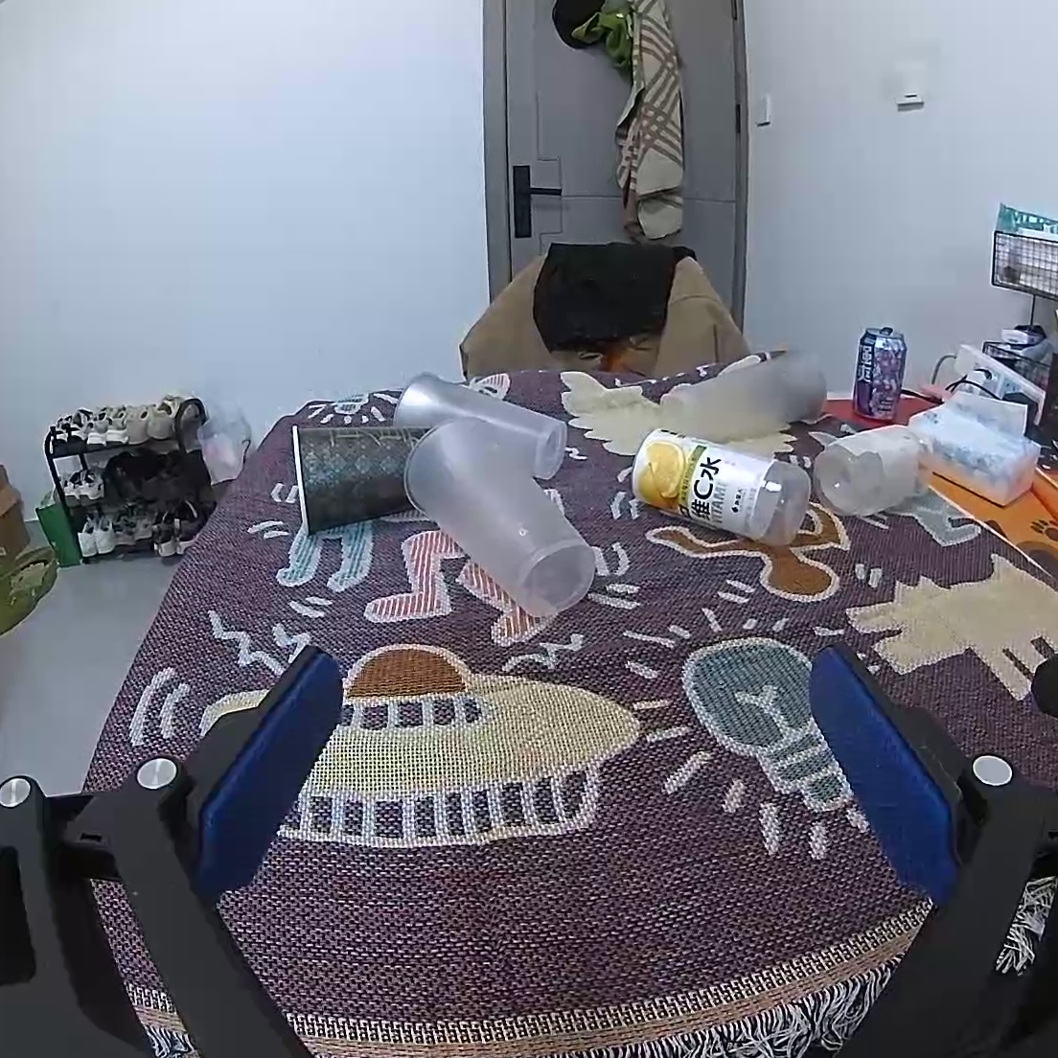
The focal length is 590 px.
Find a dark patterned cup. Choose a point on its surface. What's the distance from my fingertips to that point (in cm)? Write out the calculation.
Where the fingertips would meet: at (572, 638), depth ≈ 13.1 cm
Dark patterned cup: at (349, 475), depth ≈ 42.7 cm
Forward = object depth - fingertip depth = 42.7 - 13.1 = 29.6 cm
Right of the fingertips ≈ -17.0 cm
Down from the fingertips ≈ -4.1 cm
Straight-line distance = sqrt(forward^2 + right^2 + down^2) = sqrt(29.6^2 + (-17.0)^2 + (-4.1)^2) = 34.4 cm
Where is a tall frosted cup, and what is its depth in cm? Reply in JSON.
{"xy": [751, 399], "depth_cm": 61.6}
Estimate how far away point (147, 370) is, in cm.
162.8
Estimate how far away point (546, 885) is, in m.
0.199
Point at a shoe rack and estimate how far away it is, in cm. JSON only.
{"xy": [128, 475], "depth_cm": 156.6}
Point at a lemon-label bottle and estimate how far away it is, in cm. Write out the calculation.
Position in the image: (718, 485)
Edges: (633, 461), (806, 512)
Size in the image = sqrt((806 - 633)^2 + (512 - 461)^2) = 180 px
True size ≈ 13.8 cm
Depth = focal length * true size / size in the image = 590 * 13.8 / 180 = 45.2 cm
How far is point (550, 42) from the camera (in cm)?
148.2
